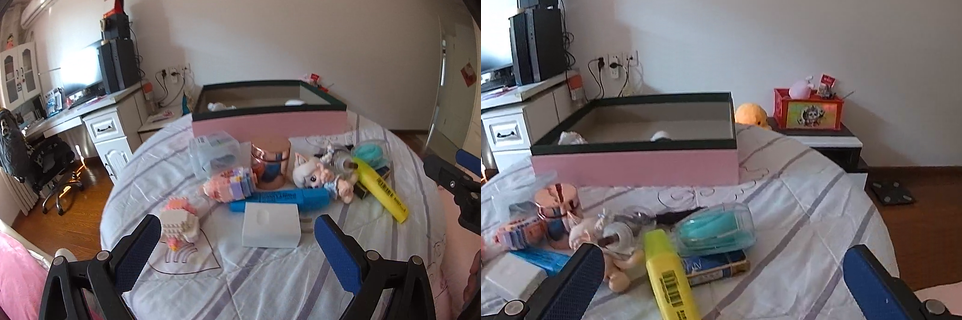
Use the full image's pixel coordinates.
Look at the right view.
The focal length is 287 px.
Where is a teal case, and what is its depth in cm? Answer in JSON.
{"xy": [718, 228], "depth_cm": 22.7}
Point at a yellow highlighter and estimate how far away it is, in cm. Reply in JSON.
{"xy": [676, 298], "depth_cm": 17.7}
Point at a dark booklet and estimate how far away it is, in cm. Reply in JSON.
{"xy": [718, 266], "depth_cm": 21.5}
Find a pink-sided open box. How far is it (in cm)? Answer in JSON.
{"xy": [639, 164], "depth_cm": 33.2}
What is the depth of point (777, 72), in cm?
145.1
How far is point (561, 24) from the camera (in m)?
1.227
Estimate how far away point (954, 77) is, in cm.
140.6
